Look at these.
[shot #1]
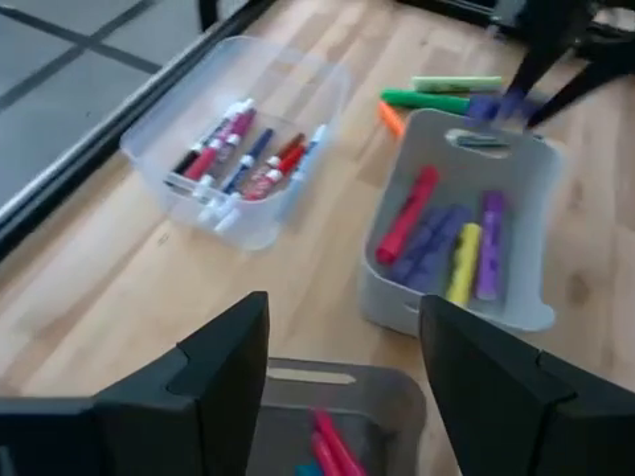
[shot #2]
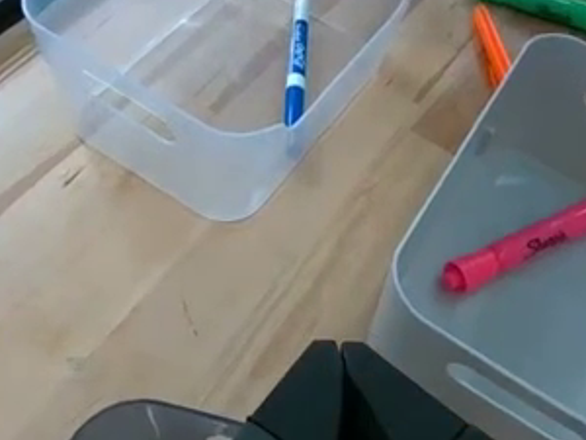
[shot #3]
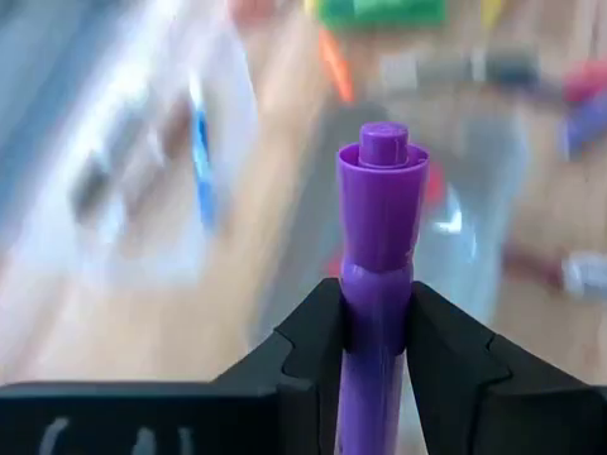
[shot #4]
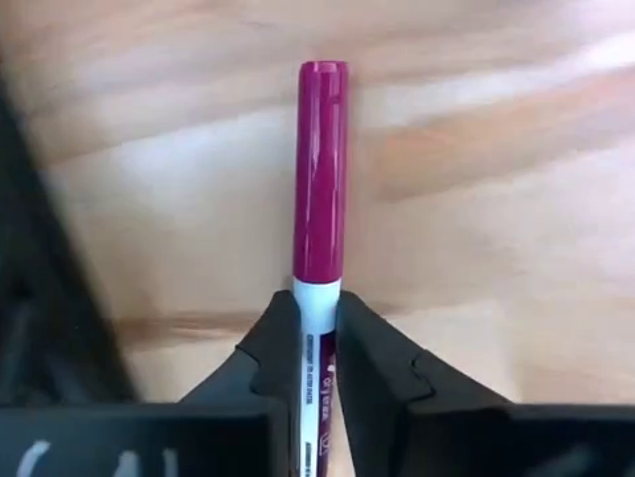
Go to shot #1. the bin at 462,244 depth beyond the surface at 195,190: 56 mm.
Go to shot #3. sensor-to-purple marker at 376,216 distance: 82 mm.
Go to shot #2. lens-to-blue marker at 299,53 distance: 402 mm.
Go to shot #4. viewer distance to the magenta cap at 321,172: 89 mm.
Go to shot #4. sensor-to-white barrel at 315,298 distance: 97 mm.
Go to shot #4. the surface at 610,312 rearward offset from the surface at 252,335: 21 mm.
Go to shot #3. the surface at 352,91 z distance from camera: 368 mm.
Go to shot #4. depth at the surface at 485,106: 87 mm.
